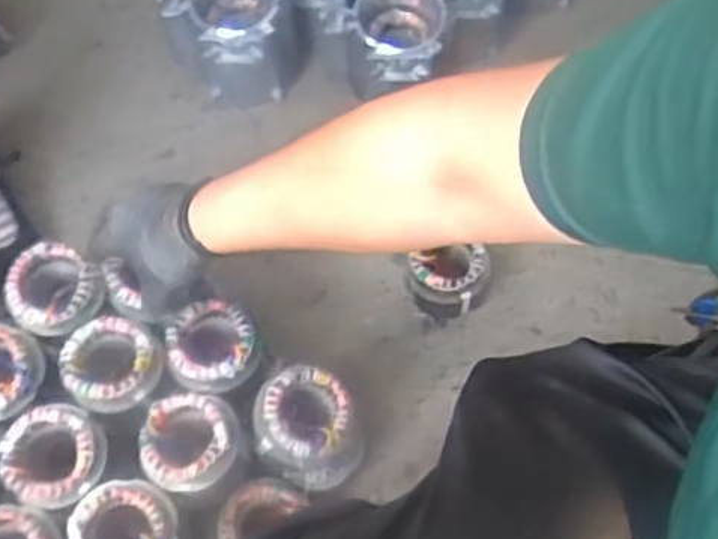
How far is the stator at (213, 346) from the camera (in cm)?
77.7
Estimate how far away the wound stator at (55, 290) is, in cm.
80.2
